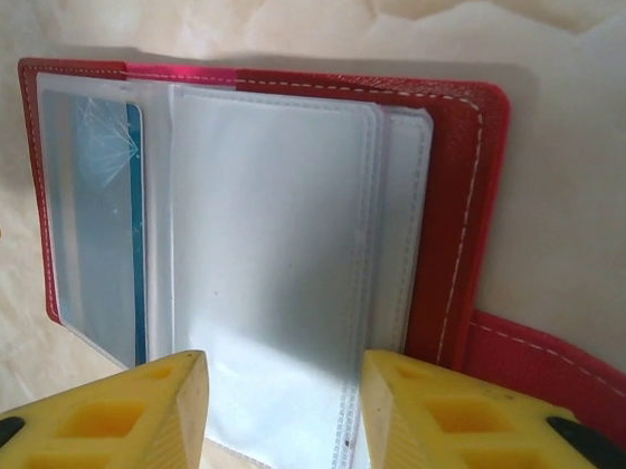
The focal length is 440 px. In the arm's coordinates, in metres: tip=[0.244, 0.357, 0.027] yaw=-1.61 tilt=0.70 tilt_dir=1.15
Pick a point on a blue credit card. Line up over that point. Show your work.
Blue credit card: at (93, 155)
Going straight down, the gripper lands at: (310, 353)
Gap right in the picture ~ -0.081 m
Gap up in the picture ~ 0.041 m
Picture right, in the arm's axes = (cos(yaw), sin(yaw)) = (cos(-1.61), sin(-1.61)) = (-0.039, -0.999)
Picture up, in the arm's axes = (-sin(yaw), cos(yaw)) = (0.999, -0.039)
Move = gap right * picture right + gap up * picture up = -0.081 * (-0.039, -0.999) + 0.041 * (0.999, -0.039) = (0.044, 0.079) m
Target = tip + move = (0.244, 0.357) + (0.044, 0.079) = (0.288, 0.436) m
Distance to move = sqrt(0.044**2 + 0.079**2) = 0.090 m
Lined up already (within 0.02 m)? 0.090 >= 0.02, so no
